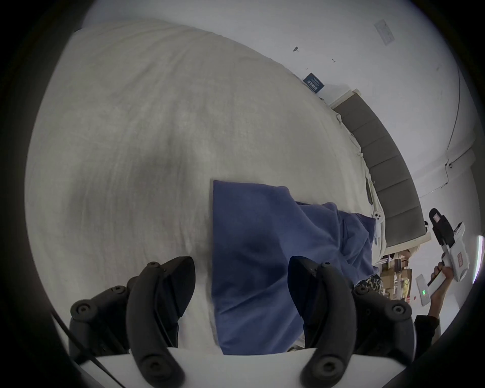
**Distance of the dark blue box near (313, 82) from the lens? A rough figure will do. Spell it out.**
Eight hundred five millimetres

